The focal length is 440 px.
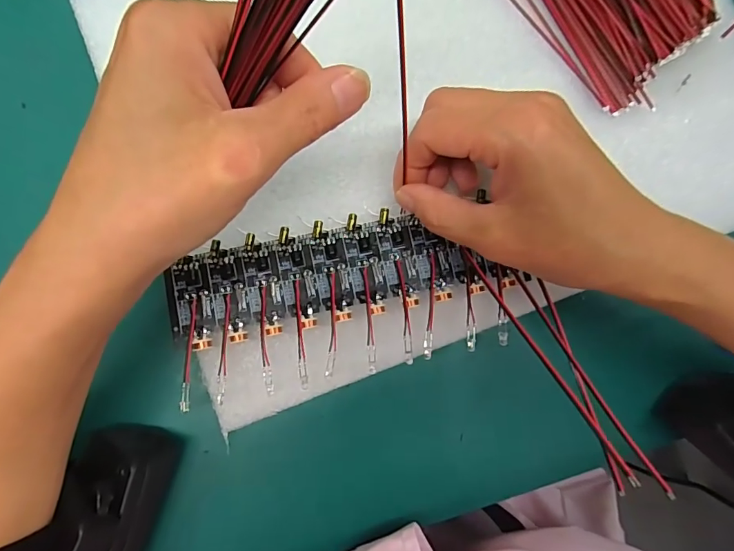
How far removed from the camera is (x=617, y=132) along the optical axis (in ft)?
0.750

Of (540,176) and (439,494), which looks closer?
(540,176)

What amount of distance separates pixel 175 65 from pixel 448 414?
0.184 m

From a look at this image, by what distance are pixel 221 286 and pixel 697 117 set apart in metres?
0.251

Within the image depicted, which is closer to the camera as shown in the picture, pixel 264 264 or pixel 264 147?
pixel 264 147

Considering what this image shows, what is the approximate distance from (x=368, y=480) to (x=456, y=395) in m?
0.059

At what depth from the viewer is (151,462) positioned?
169 millimetres

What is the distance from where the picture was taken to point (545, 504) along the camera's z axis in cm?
34.2

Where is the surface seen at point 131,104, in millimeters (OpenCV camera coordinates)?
(-62, -45, 110)

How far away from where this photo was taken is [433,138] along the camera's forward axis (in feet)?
0.554

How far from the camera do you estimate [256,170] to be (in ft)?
0.404

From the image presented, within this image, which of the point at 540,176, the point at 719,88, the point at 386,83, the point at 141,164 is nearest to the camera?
the point at 141,164

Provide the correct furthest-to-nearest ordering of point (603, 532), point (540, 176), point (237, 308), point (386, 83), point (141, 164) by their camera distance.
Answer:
point (603, 532), point (386, 83), point (237, 308), point (540, 176), point (141, 164)

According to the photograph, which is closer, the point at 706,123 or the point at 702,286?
the point at 702,286

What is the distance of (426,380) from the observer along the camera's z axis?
0.216m

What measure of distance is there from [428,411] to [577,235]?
0.354 feet

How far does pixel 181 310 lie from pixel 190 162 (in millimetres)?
94

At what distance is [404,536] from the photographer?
0.186 m

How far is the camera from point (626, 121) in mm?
229

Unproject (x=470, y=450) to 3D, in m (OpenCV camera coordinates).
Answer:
(0.049, 0.084, 0.214)

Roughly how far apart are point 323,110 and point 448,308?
0.371 feet

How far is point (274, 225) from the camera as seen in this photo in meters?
0.200

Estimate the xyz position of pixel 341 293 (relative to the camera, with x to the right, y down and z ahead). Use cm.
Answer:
(-1.2, 0.8, 19.9)
